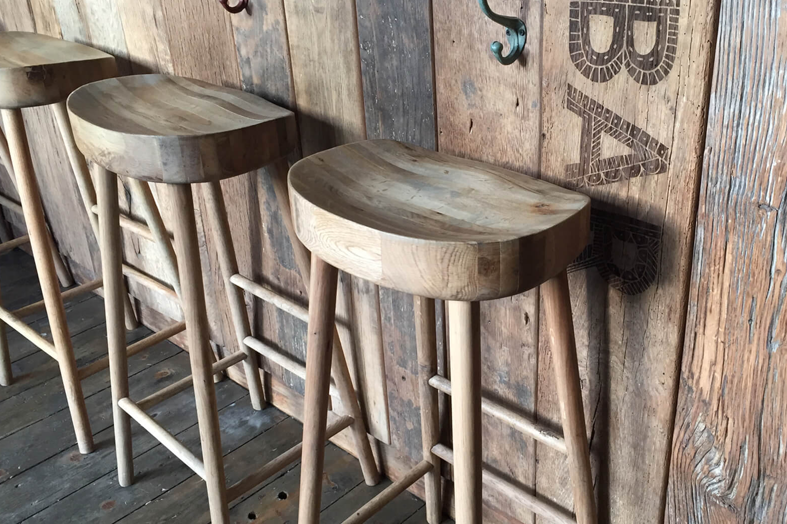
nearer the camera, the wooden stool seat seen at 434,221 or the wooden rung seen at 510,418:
the wooden stool seat
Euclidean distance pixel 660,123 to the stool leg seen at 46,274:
1.33m
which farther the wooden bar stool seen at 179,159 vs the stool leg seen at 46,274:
the stool leg
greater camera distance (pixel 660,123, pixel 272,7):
pixel 272,7
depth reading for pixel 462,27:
1.49m
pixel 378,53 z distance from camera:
1.61m
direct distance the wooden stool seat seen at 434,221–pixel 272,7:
0.61m
